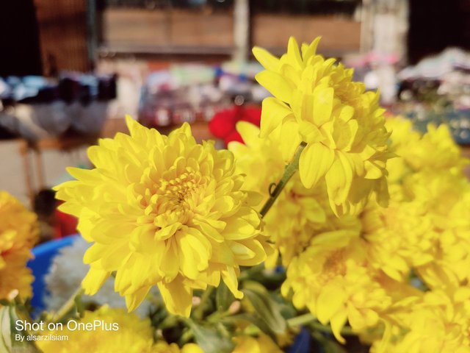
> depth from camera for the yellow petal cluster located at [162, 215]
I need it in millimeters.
259 mm.
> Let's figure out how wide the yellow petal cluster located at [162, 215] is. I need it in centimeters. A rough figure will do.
8 cm.
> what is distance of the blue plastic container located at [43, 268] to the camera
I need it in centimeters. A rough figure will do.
41 cm.
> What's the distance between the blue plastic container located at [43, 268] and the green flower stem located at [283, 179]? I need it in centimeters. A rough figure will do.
20 cm.
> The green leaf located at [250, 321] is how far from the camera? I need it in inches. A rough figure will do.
13 in.
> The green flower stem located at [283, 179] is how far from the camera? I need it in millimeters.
281 mm.
